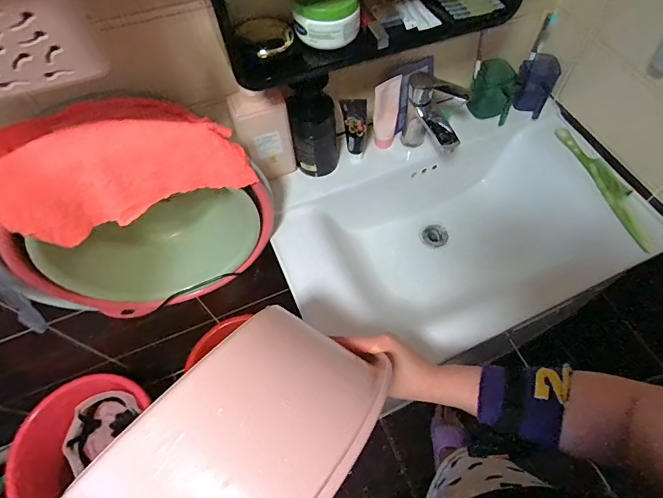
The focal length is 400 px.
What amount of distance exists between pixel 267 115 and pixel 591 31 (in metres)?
0.61

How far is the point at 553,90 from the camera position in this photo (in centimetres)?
84.4

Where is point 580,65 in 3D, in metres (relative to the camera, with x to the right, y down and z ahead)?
(0.493, -0.363, 0.751)

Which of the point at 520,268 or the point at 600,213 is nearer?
the point at 600,213

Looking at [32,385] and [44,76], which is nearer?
[44,76]

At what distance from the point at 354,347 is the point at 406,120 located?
49.0cm

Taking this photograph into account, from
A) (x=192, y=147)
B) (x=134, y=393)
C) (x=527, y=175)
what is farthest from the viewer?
(x=134, y=393)

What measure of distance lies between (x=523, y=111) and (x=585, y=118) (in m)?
0.13

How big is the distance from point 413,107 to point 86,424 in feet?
4.07

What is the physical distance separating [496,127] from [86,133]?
738 mm

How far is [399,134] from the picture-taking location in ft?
2.70

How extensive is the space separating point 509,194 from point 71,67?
2.602 feet

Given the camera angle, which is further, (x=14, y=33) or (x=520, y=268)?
(x=520, y=268)

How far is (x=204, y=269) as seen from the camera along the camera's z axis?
81.9cm

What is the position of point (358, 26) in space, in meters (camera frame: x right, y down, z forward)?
(0.039, -0.312, 0.566)

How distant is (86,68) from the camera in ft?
1.23

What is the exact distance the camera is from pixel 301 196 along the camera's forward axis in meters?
0.79

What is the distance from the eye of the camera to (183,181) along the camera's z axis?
1.917 ft

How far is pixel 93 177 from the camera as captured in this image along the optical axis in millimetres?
527

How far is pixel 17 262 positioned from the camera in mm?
600

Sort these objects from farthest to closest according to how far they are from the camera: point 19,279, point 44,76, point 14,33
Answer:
point 19,279, point 44,76, point 14,33

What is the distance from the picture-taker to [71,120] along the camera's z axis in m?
0.53

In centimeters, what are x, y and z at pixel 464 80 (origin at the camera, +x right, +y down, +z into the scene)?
(28.1, -35.2, 82.1)
